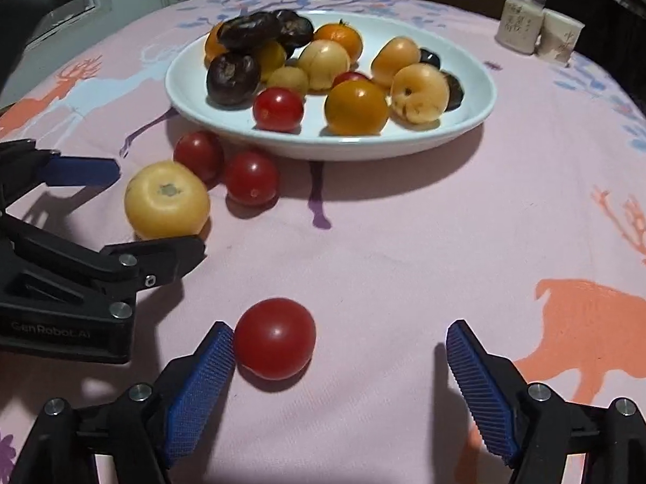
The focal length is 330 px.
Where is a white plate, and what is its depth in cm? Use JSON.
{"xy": [185, 77], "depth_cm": 21.5}
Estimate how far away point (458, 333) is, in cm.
10.4
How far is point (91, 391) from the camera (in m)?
0.102
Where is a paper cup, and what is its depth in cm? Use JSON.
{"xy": [559, 33], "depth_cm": 35.0}
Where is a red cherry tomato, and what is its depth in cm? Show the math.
Position in the image: (275, 334)
Edge pixels: (239, 320), (311, 356)
Apparent size = √((311 - 239)² + (356 - 320)²) = 80 px
Physical size ≈ 2.8 cm
Depth = focal length · physical size / apparent size = 330 · 2.8 / 80 = 11.5 cm
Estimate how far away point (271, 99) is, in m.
0.178
